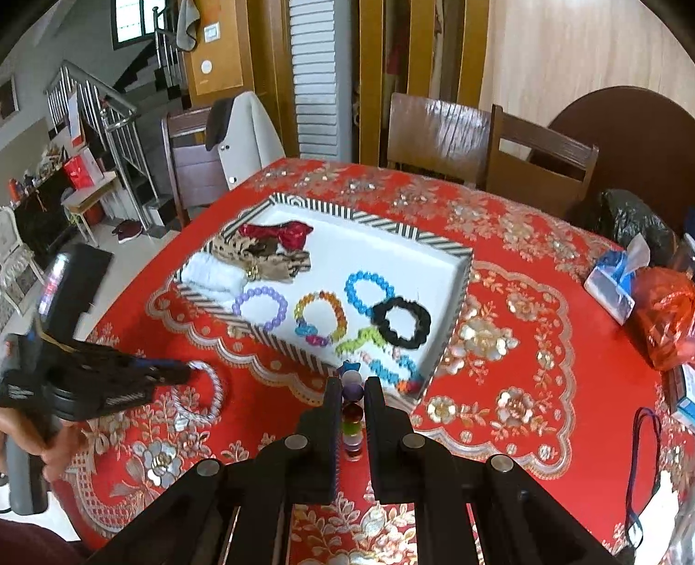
Need depth of the point at (531, 348) from the camera. Answer in a sentence. Seen from the camera, the point at (531, 348) lies at a depth of 28.2 cm.
Tell me the distance from the camera to the striped white tray seen at (390, 244). Answer in a sentence. The camera depth at the striped white tray seen at (390, 244) is 40.1 cm.
What is the distance between the black scrunchie seen at (401, 322) and the striped white tray seen at (390, 244), measured point to point? Answer in a sentence. The distance of the black scrunchie seen at (401, 322) from the striped white tray seen at (390, 244) is about 13.5 cm.
Say the depth of the point at (567, 446). Answer in a sentence. Seen from the camera, the point at (567, 446) lies at a depth of 19.4 cm.
Which one is more in the foreground, the black scrunchie seen at (401, 322) or the point at (418, 192)? Answer in a sentence. When the black scrunchie seen at (401, 322) and the point at (418, 192) are compared by distance to the camera, the closer is the black scrunchie seen at (401, 322).
Where along the depth axis is the point at (166, 475), counting from the camera? Answer in a sentence. From the lens, the point at (166, 475) is about 18.4 cm away.
Which of the two, the point at (304, 361) or the point at (391, 178), is further from the camera? Answer in a sentence. Of the two, the point at (304, 361) and the point at (391, 178), the farther is the point at (391, 178).
What is the distance between the camera and the point at (243, 342)? Answer in a sentence. The camera depth at the point at (243, 342) is 29.4 cm.
